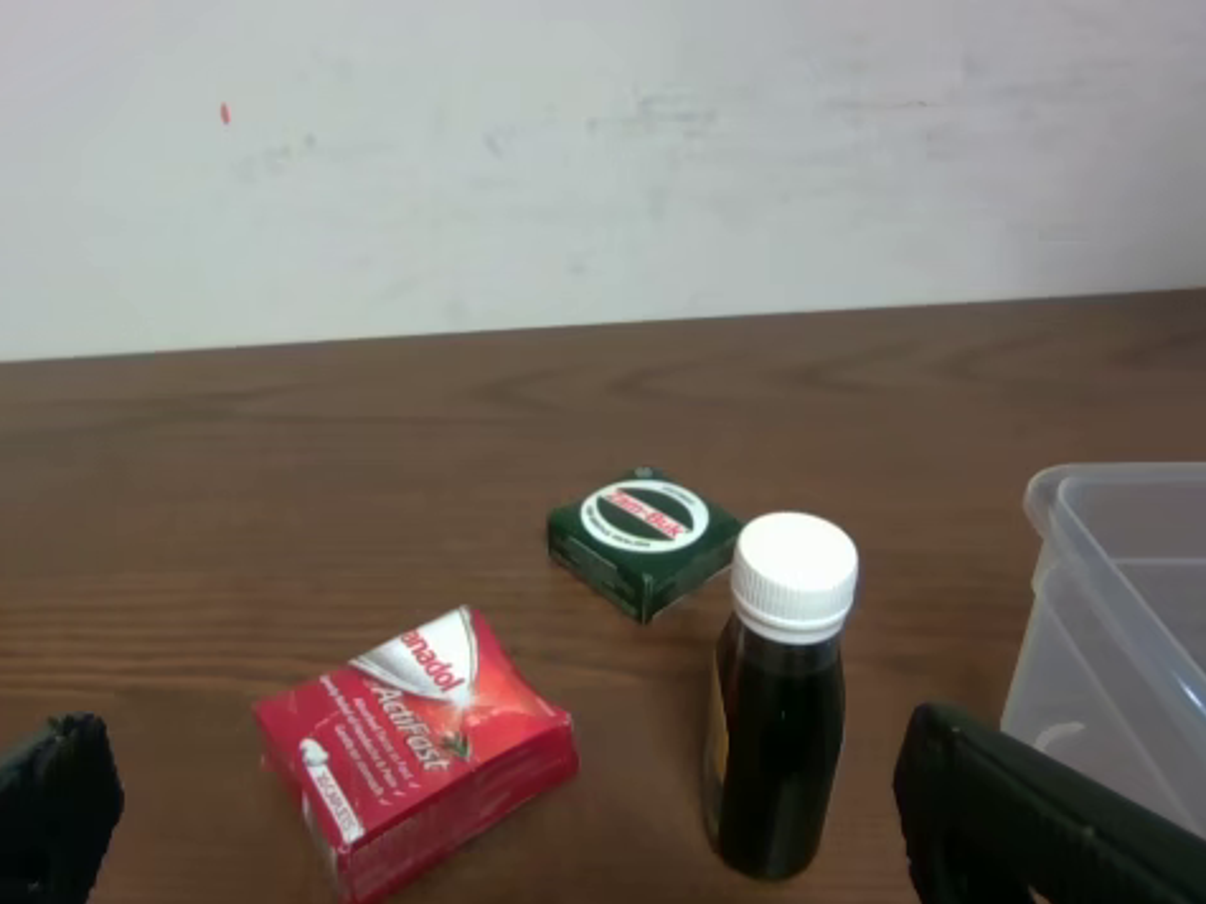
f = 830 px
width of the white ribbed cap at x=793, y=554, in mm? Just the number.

29

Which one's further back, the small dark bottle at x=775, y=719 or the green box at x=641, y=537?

green box

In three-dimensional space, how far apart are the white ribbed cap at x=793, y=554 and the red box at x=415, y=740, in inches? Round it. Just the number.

5

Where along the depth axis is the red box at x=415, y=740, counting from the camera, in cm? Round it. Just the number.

26

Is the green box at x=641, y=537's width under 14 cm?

Yes.

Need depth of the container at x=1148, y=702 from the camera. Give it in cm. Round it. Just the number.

21

